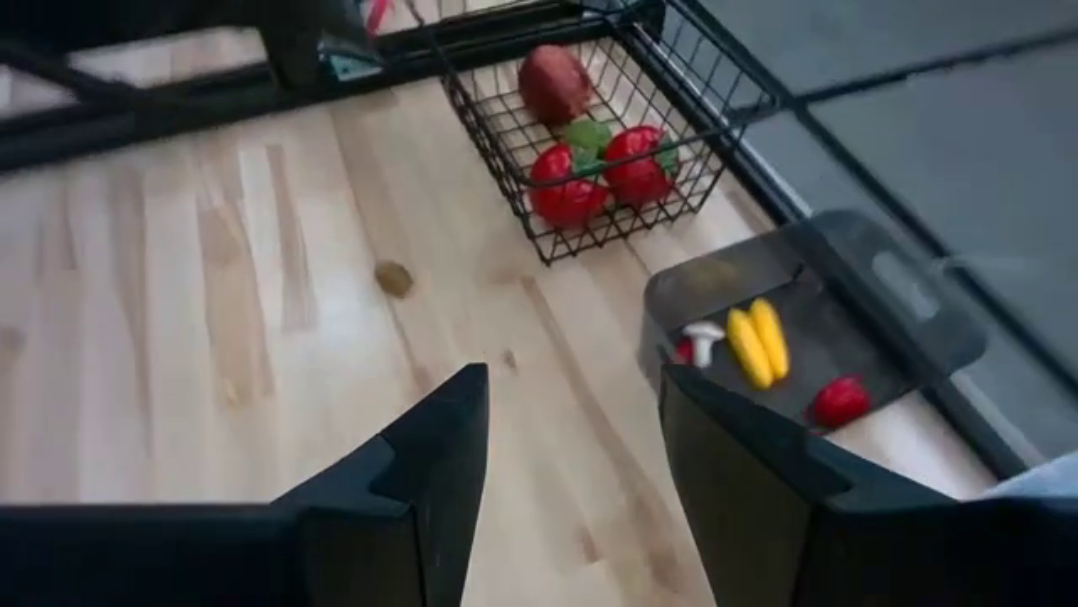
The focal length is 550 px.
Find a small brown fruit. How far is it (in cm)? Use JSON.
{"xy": [556, 86], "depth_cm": 52.5}
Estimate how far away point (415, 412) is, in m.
0.083
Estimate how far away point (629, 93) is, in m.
0.606
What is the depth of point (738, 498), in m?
0.075
